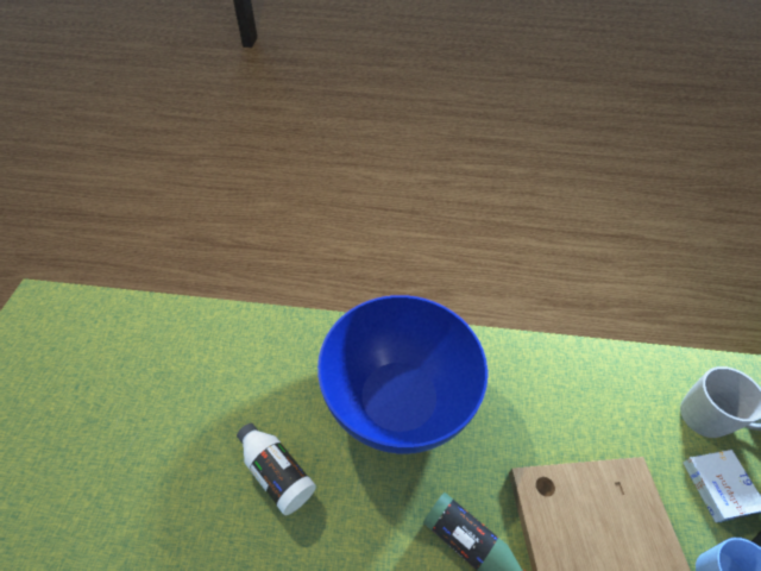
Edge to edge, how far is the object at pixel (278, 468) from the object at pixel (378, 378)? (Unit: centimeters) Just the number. 8.4
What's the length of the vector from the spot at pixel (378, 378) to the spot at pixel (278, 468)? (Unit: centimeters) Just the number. 22.4
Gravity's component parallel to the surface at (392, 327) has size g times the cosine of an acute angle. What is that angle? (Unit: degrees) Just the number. 32
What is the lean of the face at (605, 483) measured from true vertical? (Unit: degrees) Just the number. 90
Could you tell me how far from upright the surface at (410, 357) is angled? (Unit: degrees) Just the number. 52
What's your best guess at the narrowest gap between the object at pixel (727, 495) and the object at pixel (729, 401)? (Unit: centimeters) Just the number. 2.4
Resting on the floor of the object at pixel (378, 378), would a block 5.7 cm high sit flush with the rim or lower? yes
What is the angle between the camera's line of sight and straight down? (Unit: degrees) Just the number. 38
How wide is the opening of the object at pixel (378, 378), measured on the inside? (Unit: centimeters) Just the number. 24.5
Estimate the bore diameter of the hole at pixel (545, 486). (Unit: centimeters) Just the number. 2.9
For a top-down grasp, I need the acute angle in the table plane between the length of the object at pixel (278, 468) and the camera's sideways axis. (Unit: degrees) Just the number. 47
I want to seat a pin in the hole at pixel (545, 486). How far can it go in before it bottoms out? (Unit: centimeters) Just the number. 2.0
